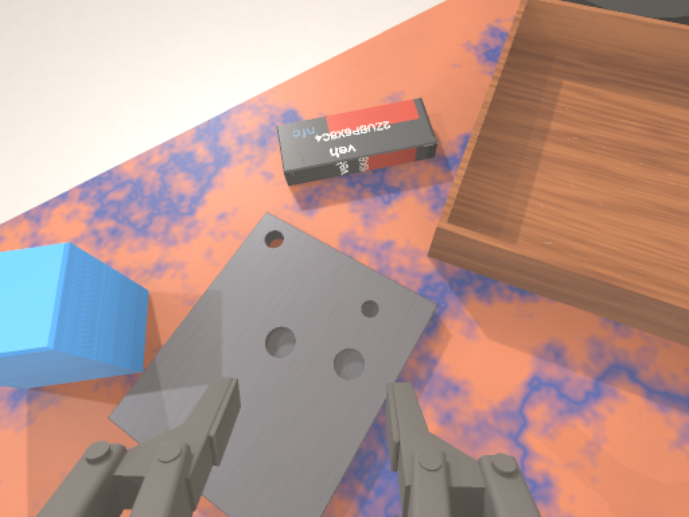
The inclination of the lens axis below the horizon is 67 deg.
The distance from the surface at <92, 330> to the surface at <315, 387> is 9.2 centimeters.
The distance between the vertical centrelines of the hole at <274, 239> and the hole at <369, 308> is 6.0 centimeters.
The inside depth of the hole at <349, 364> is 0.4 centimeters.
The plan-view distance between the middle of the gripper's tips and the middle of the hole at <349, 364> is 1.9 centimeters.
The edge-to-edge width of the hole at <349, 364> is 1.4 centimeters.
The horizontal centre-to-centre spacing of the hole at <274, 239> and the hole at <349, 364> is 7.2 centimeters.
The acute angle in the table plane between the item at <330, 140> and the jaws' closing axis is 12 deg.
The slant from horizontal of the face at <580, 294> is 90 deg.
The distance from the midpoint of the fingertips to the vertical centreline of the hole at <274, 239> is 8.5 centimeters.
